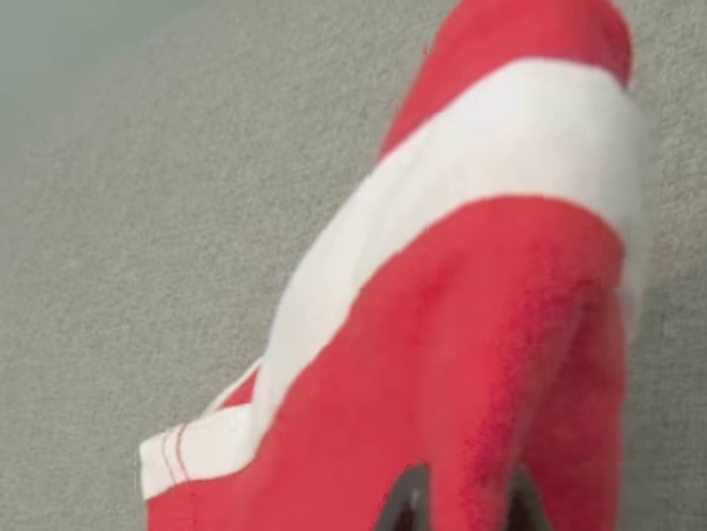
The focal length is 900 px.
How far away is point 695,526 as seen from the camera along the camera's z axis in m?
0.158

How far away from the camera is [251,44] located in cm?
36.8

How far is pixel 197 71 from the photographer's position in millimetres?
391

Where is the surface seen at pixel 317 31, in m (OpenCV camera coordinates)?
(-0.012, -0.081, 0.336)

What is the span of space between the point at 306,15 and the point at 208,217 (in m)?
0.084

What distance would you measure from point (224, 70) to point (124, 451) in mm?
158

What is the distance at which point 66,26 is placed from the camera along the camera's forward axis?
0.882m

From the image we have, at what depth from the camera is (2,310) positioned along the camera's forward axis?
16.46 inches

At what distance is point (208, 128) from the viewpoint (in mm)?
356

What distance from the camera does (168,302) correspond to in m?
0.317

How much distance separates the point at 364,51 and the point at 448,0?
0.033m

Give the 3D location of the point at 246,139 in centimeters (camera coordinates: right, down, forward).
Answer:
(-3.7, -4.3, 33.1)

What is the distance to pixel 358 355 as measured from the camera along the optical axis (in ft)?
0.409

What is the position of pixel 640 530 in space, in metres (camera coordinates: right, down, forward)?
(0.055, 0.051, 0.165)

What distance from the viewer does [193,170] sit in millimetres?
348
